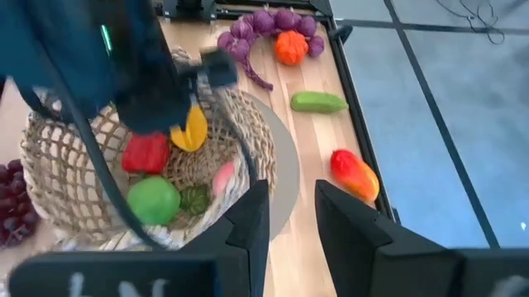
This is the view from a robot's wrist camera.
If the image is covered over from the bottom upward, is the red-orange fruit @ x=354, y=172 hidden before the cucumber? Yes.
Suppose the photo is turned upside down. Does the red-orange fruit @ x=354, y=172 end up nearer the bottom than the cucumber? No.
